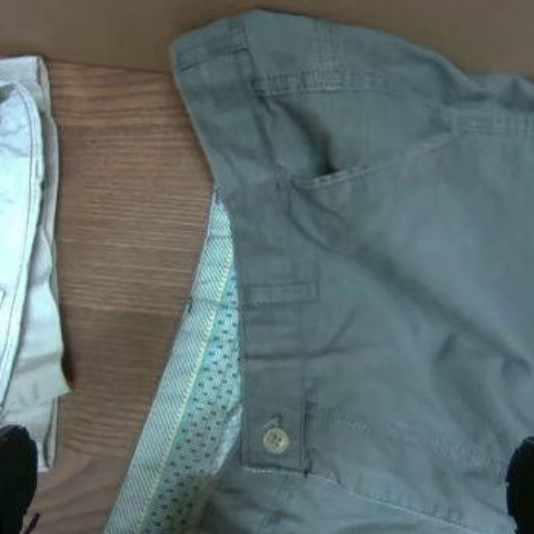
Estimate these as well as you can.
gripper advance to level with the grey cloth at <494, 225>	25.5 cm
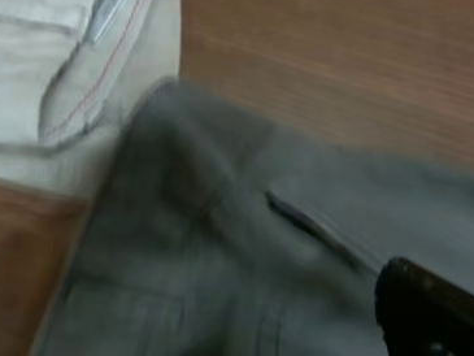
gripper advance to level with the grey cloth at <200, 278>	7.2 cm
